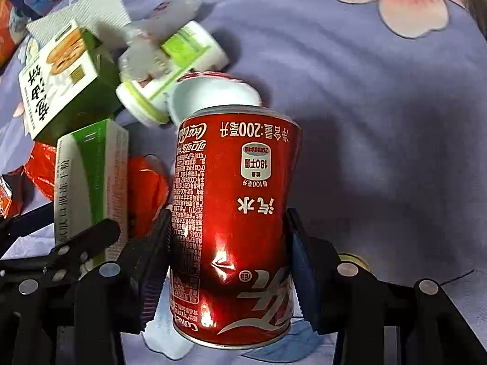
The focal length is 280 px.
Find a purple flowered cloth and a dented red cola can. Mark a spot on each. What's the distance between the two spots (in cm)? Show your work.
Purple flowered cloth: pixel (372, 135), depth ≈ 16.4 cm
Dented red cola can: pixel (234, 227), depth ≈ 9.3 cm
Gap across the image ≈ 9.6 cm
Depth gap = 16.4 - 9.3 = 7.1 cm
Total distance = √(gap across the image² + depth gap²) = √(9.6² + 7.1²) = 11.9 cm
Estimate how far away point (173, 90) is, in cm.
21.0
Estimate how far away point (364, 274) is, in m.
0.069
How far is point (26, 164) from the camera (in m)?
0.266
